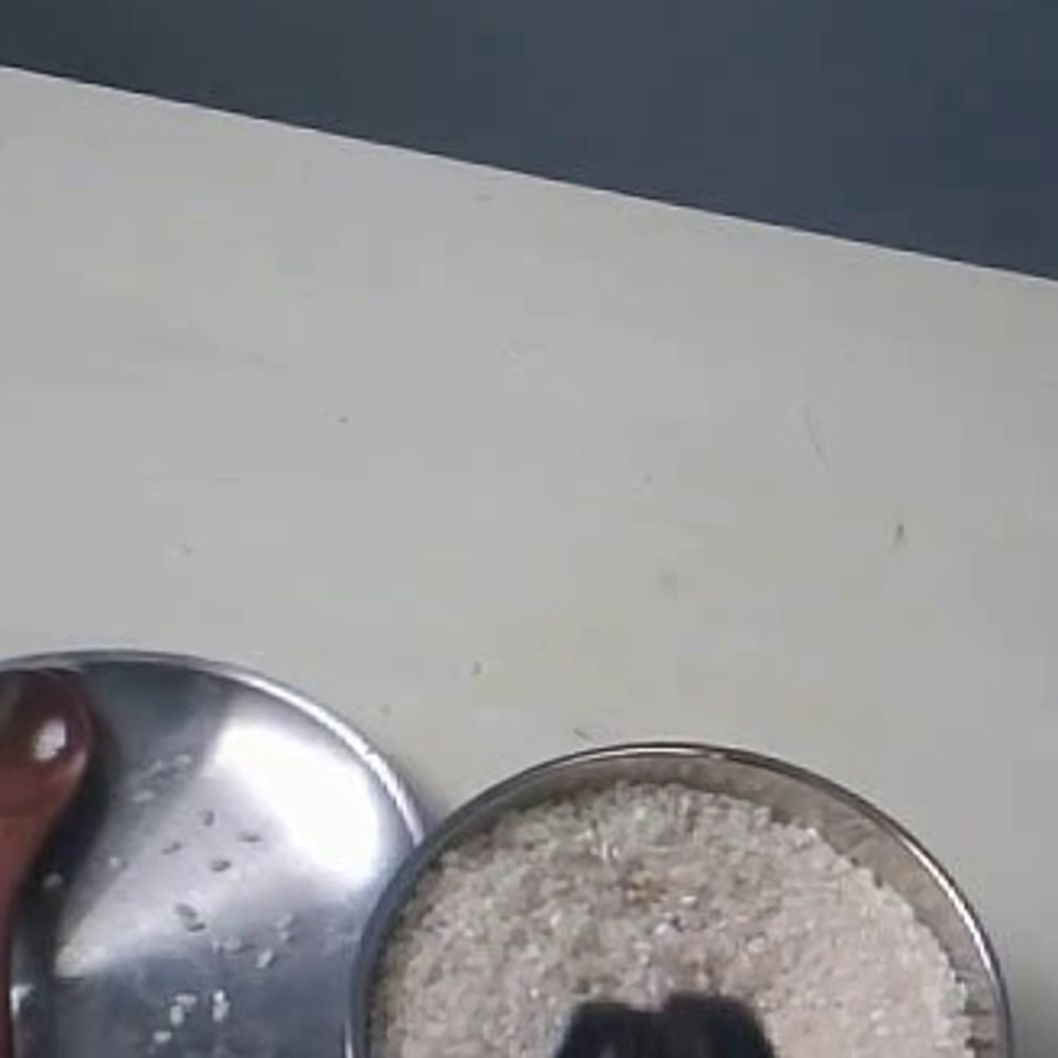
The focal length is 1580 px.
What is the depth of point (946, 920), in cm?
35.6
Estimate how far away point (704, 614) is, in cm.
50.8
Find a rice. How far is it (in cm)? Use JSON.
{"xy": [624, 891], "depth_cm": 36.9}
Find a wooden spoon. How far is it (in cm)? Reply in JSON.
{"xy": [14, 737], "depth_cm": 43.6}
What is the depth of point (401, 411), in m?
0.571
